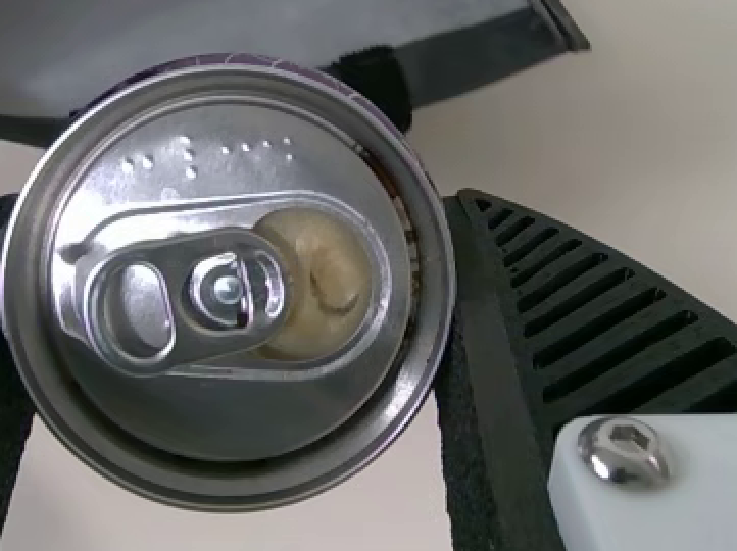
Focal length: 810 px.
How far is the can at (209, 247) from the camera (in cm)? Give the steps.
Real span ~ 5.4 cm
Edges: (127, 83), (329, 487)
Span in the image = sqrt((329 - 127)**2 + (487 - 83)**2) = 452 px
Distance = focal length * real span / span in the image = 810 * 5.4 / 452 = 9.7 cm
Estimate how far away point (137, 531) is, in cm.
38.4
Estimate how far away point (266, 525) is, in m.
0.380
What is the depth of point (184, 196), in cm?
9.6
